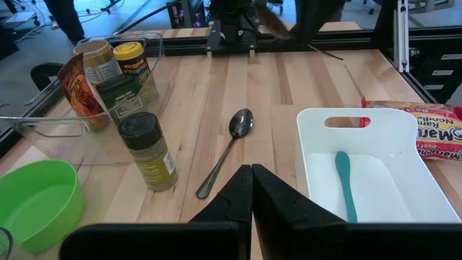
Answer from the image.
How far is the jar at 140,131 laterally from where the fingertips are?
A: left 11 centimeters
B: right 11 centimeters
A: left 11 centimeters
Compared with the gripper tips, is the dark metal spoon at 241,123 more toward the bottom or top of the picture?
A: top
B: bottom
A: top
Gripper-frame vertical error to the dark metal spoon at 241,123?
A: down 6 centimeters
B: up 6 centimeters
A: down 6 centimeters
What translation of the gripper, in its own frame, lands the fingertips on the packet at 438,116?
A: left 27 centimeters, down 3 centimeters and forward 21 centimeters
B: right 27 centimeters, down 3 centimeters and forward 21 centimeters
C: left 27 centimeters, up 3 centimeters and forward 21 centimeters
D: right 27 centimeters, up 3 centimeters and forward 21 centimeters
B: right 27 centimeters, down 3 centimeters and forward 21 centimeters
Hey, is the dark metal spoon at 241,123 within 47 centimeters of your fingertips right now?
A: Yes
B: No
A: Yes
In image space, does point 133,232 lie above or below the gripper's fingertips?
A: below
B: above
A: below
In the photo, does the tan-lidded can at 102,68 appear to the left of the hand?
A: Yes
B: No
A: Yes
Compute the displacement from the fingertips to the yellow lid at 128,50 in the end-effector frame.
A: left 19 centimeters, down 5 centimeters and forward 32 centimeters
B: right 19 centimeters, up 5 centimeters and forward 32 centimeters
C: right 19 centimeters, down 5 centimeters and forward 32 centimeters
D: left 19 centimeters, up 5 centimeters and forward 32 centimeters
D: left 19 centimeters, up 5 centimeters and forward 32 centimeters
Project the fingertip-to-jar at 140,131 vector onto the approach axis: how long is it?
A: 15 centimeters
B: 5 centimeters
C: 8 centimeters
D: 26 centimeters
A: 15 centimeters
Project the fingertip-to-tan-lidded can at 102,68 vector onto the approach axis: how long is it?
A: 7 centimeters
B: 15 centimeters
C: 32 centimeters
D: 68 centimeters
C: 32 centimeters
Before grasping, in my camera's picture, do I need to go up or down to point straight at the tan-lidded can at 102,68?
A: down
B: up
B: up
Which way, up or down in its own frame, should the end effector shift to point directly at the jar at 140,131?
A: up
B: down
B: down
